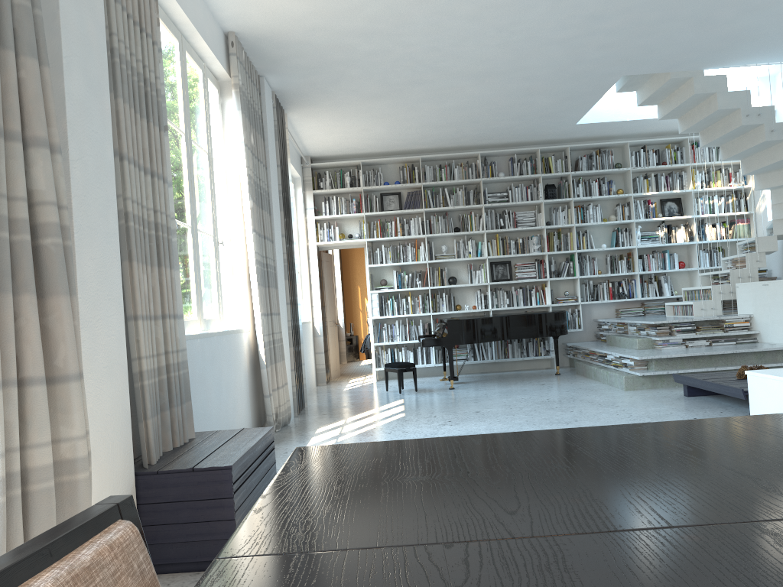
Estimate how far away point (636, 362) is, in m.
7.117
